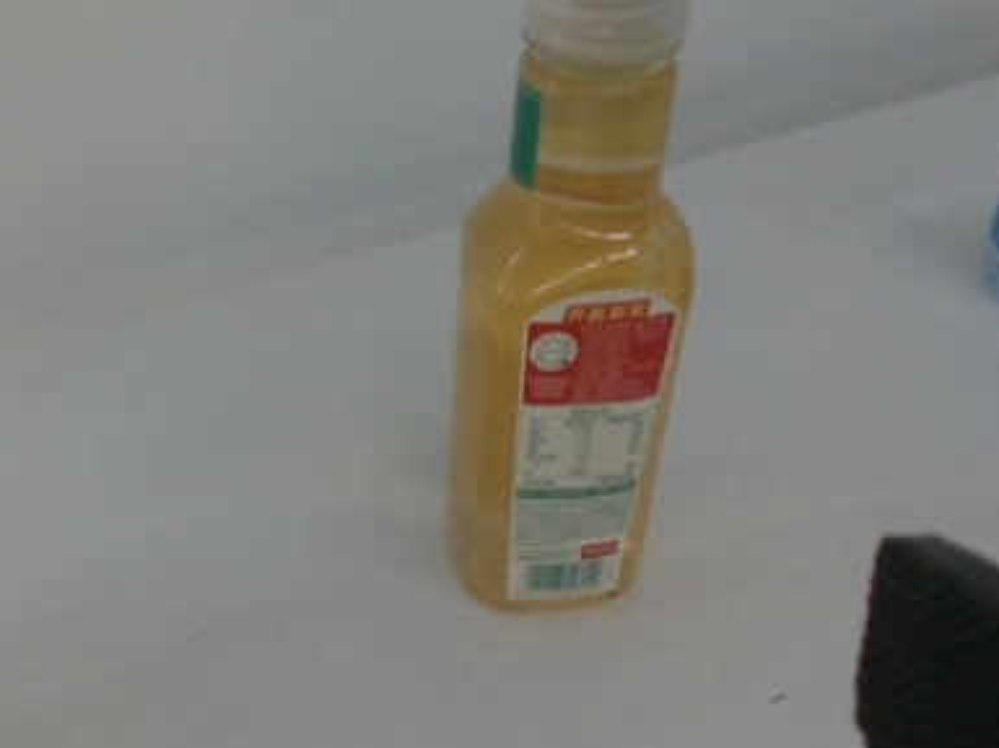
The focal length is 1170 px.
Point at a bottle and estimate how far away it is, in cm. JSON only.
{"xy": [574, 294], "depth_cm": 30.9}
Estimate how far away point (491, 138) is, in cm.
63.4
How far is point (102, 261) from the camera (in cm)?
57.2
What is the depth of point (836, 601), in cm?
38.7
